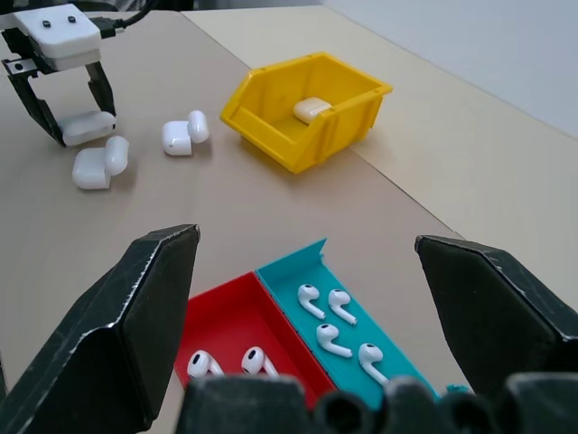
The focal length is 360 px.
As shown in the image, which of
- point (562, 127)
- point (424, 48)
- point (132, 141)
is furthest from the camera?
point (424, 48)

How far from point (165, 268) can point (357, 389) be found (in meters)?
0.208

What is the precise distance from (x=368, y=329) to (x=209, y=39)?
0.575 metres

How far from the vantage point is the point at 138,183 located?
0.348 metres

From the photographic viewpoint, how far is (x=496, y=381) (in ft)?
0.224

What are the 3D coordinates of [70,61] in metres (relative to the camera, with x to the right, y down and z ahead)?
(-0.169, -0.120, 0.279)

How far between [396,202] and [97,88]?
1.108 ft

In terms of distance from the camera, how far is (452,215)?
385 millimetres

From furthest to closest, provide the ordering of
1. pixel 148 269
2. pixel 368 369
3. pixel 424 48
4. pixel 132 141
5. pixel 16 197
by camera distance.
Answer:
pixel 424 48 > pixel 132 141 > pixel 16 197 > pixel 368 369 > pixel 148 269

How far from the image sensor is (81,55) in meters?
0.283

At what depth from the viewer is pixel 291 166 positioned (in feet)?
1.190

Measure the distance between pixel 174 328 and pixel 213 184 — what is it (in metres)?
0.294

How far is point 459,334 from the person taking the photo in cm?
8.1

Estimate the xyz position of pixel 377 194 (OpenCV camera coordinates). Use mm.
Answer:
(102, -21, 392)

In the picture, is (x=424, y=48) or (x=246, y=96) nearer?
(x=246, y=96)

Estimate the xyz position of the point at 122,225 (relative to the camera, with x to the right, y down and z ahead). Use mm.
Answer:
(-141, 10, 309)

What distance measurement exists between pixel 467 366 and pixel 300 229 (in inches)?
10.26

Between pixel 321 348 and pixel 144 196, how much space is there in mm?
211

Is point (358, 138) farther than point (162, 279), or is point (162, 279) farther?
point (358, 138)

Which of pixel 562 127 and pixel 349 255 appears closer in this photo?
pixel 349 255

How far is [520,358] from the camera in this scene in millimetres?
63

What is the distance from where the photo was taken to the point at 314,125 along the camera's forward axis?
358mm

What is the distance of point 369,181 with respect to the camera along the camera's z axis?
1.332 feet
